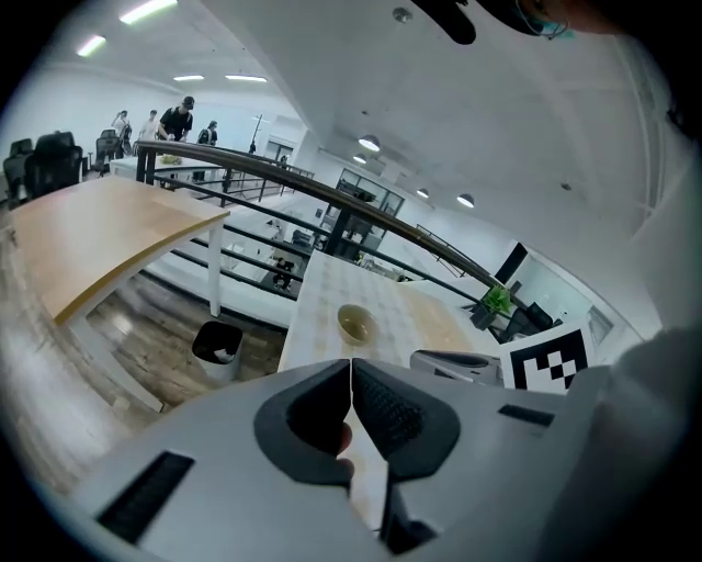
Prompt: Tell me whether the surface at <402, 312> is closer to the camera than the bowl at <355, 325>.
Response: Nope

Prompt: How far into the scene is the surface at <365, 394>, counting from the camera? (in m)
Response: 0.088 metres

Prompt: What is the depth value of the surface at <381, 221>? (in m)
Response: 0.871 metres

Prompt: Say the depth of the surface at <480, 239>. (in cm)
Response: 437.4 centimetres

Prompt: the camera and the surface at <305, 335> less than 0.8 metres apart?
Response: Yep

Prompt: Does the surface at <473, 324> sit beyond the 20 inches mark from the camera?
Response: Yep

